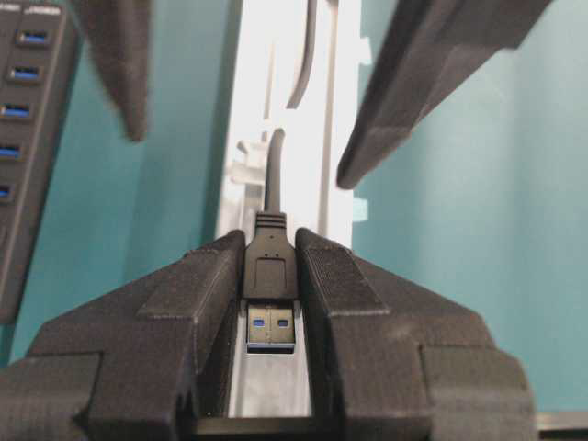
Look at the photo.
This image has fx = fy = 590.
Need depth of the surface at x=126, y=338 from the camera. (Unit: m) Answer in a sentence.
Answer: It's 0.081m away.
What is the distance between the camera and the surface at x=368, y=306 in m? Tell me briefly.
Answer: About 0.088m from the camera.
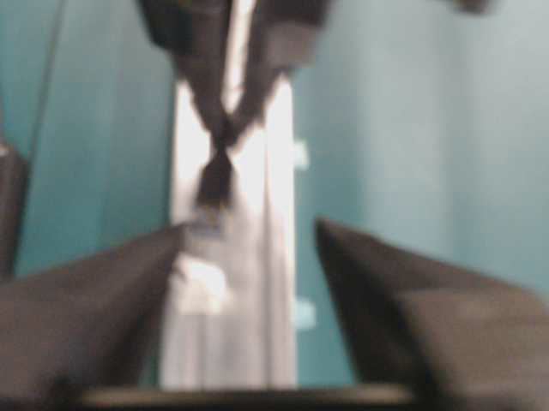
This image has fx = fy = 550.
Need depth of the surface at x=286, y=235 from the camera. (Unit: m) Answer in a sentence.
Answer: It's 0.274m away.
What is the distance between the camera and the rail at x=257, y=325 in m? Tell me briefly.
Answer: About 0.258m from the camera.
